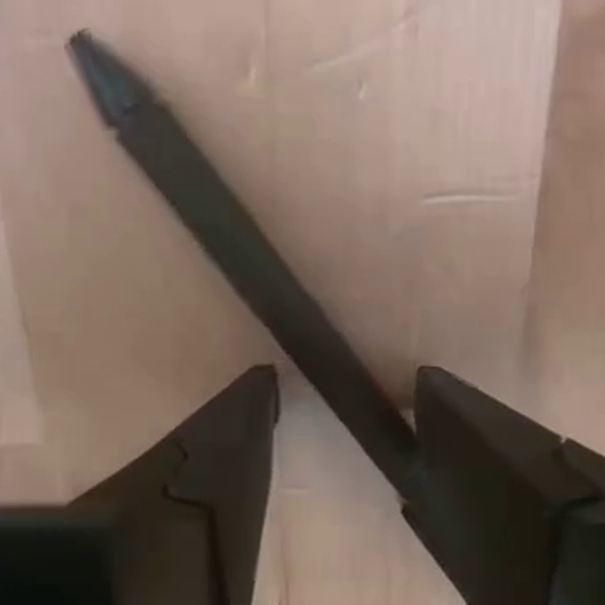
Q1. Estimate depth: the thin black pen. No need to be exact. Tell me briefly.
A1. It's about 8 centimetres away.

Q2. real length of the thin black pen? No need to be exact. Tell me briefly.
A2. Around 9 centimetres, longest side.

